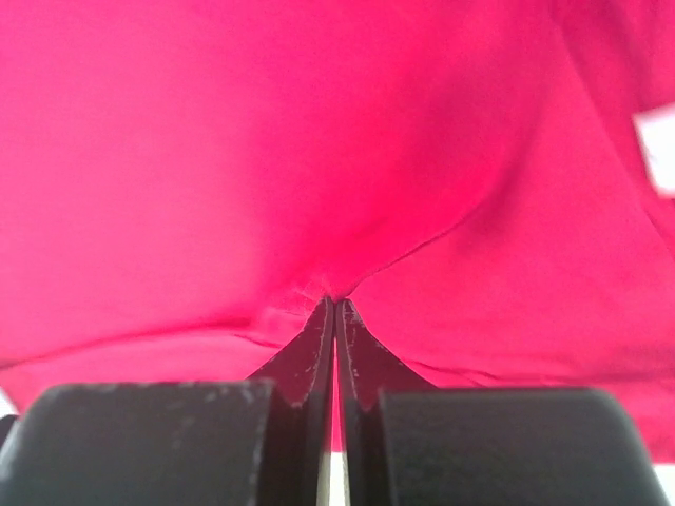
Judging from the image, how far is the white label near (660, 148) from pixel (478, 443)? The Euclidean distance from the white label near (660, 148) to pixel (478, 443) measures 15.3 cm.
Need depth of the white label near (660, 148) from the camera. The camera is separated from the white label near (660, 148) by 13.7 cm.
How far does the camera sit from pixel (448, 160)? Looking through the camera, pixel (448, 160) is about 16.4 cm away.
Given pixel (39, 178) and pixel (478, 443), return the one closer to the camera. Of pixel (39, 178) and pixel (478, 443), the lower depth value goes to pixel (478, 443).
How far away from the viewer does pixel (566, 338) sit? Seen from the camera, pixel (566, 338) lies at a depth of 17.0 cm.
